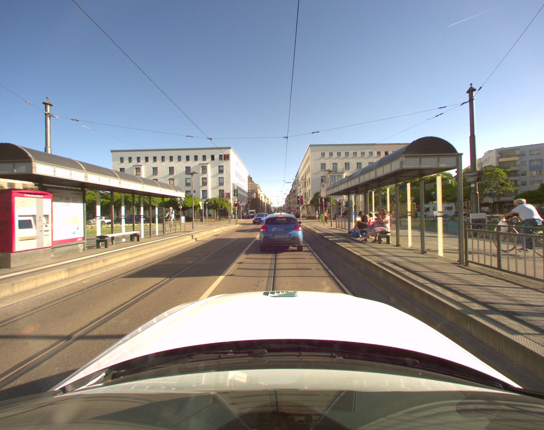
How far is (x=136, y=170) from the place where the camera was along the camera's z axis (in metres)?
54.1

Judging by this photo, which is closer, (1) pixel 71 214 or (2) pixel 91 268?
(2) pixel 91 268

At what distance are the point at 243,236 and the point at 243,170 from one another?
59232 mm

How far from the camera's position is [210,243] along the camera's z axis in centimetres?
1106

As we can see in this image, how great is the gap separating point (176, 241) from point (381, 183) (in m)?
9.31

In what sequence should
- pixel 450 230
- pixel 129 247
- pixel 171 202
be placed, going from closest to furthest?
pixel 129 247 < pixel 450 230 < pixel 171 202

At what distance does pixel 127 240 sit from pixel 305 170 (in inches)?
2243

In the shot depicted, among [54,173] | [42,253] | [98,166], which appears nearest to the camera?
[54,173]

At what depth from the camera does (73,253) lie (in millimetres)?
7303

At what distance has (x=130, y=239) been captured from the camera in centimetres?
1175

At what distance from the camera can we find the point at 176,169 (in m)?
53.3

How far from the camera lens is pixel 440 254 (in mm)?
5451

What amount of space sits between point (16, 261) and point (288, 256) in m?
7.24

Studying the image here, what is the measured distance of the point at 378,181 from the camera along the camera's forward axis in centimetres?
864

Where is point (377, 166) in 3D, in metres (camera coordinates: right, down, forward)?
(3.07, -1.40, 5.99)

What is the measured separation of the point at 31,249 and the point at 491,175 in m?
79.9

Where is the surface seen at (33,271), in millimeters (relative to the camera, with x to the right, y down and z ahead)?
(-5418, 1253, 4954)

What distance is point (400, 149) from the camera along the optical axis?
198 inches

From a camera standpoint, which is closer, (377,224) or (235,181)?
(377,224)

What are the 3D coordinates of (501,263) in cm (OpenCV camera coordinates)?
(541, 113, 484)

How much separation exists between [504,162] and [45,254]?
9243 cm

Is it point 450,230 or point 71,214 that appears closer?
point 71,214

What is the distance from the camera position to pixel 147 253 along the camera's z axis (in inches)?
309
